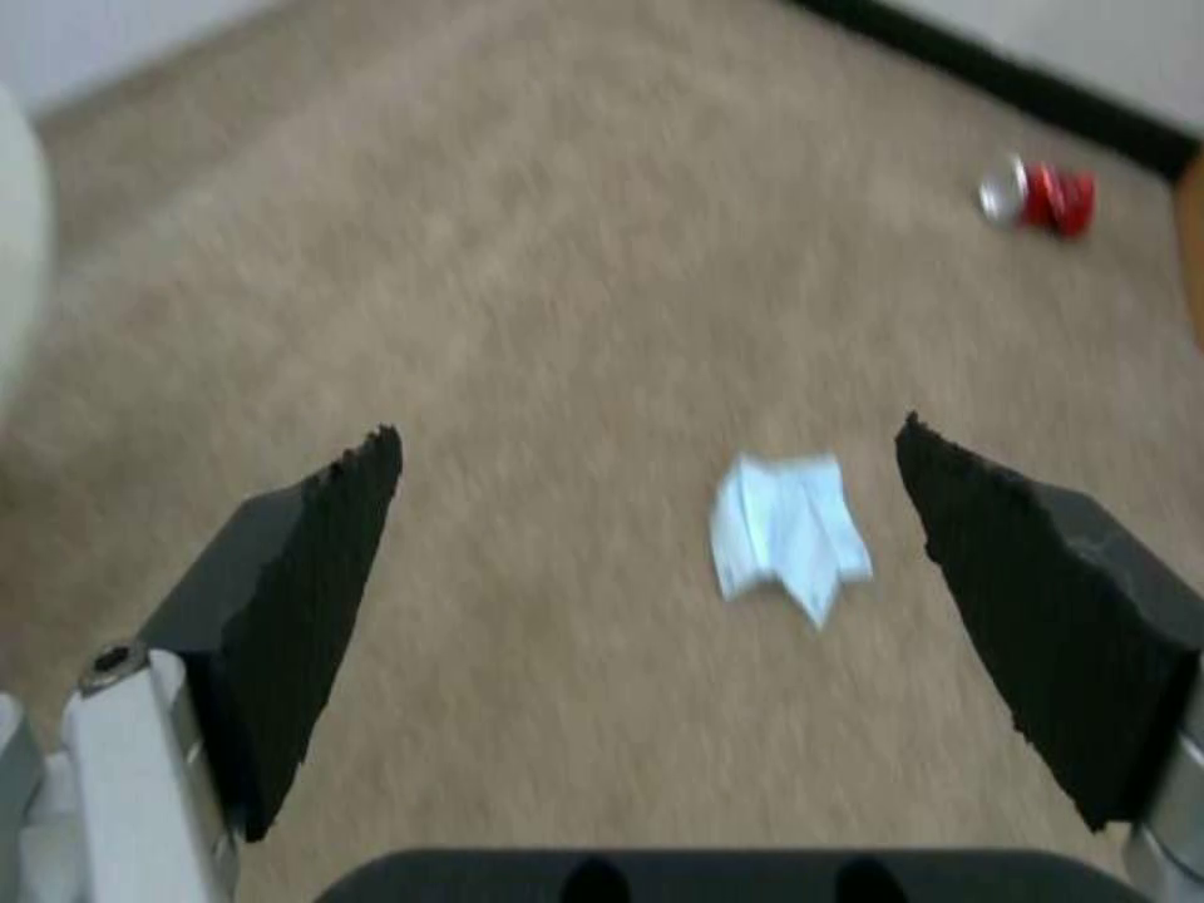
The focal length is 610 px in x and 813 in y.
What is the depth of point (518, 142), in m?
0.696
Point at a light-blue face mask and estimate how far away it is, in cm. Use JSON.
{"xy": [790, 532], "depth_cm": 46.3}
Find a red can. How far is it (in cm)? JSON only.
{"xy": [1041, 200], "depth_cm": 73.1}
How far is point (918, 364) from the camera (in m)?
0.603
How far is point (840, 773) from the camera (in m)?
0.393
